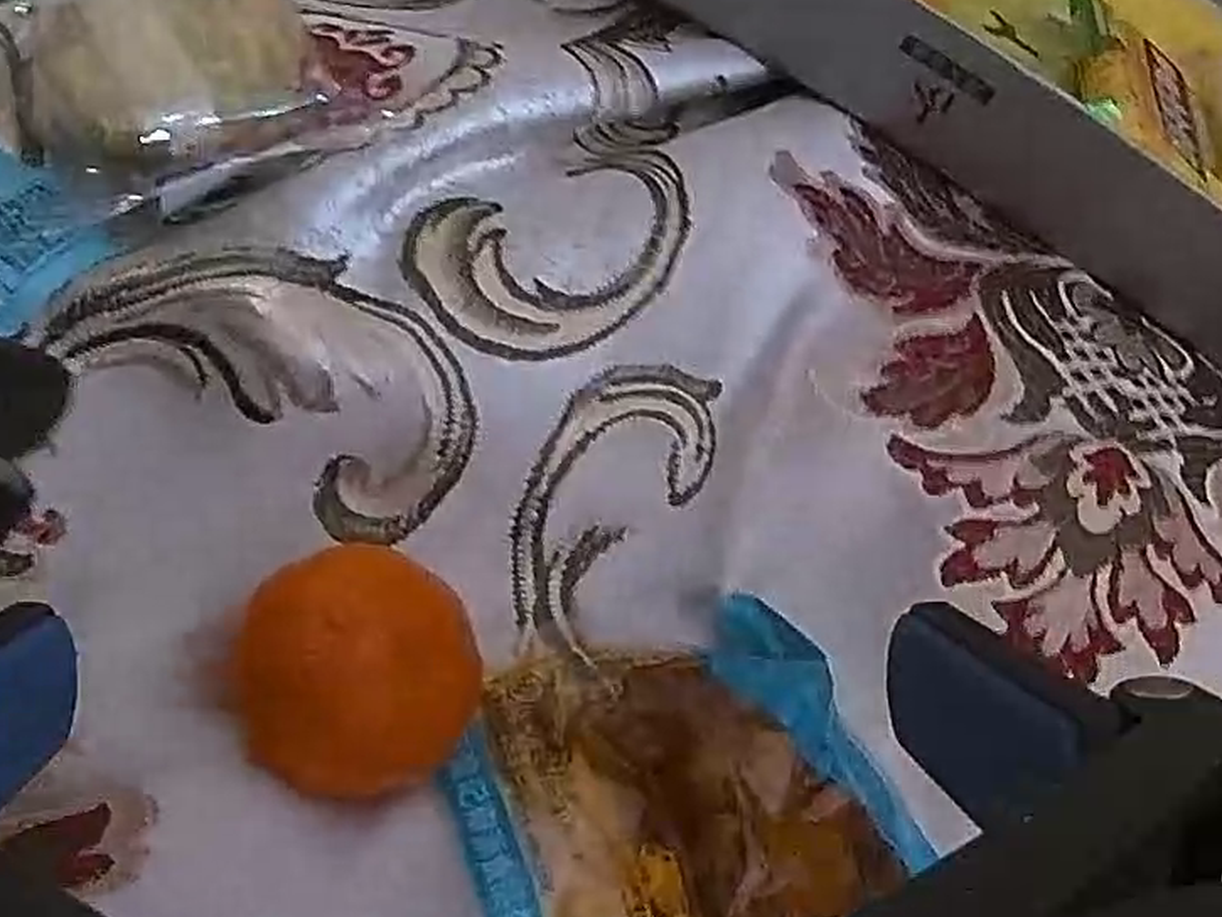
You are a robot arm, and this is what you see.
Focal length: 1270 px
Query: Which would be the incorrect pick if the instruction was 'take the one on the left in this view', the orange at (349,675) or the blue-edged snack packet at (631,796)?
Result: the blue-edged snack packet
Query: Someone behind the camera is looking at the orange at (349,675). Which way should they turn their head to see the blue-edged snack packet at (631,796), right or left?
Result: right
